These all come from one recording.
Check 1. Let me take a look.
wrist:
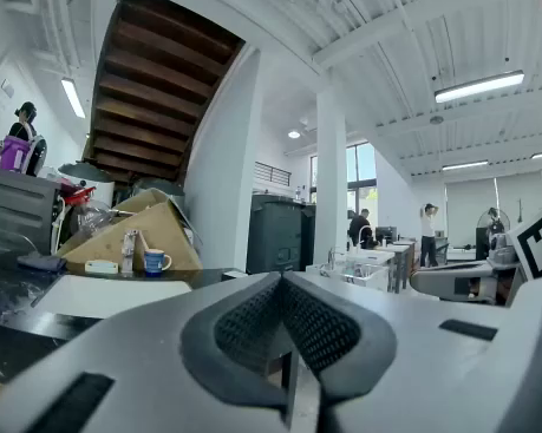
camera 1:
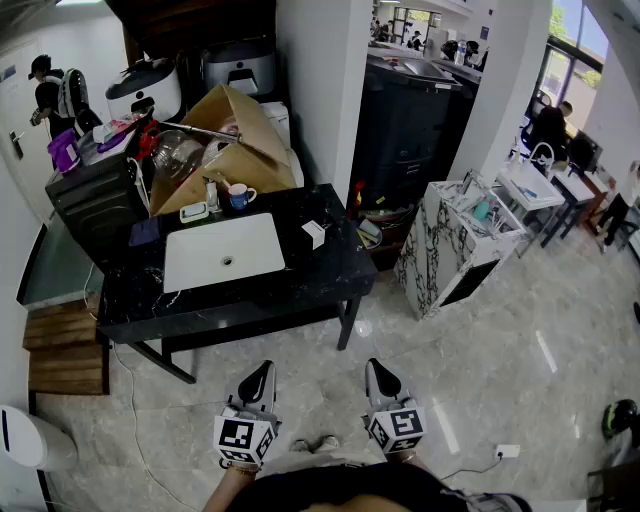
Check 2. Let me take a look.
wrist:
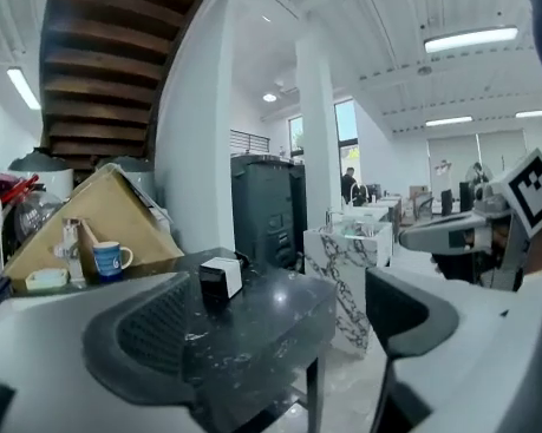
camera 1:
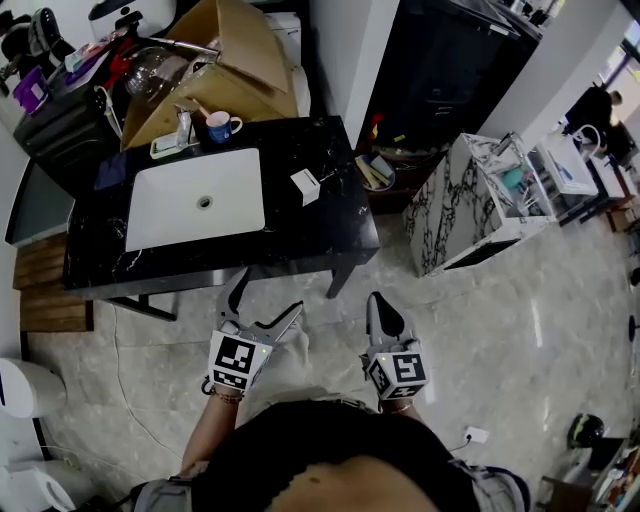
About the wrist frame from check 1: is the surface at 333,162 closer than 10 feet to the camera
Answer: yes
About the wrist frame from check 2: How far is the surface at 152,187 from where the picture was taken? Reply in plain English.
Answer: Estimated at 4.6 feet.
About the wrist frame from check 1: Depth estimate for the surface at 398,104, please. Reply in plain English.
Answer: It's 6.3 feet away.
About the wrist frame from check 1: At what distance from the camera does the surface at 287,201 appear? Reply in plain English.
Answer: It's roughly 4.7 feet from the lens.
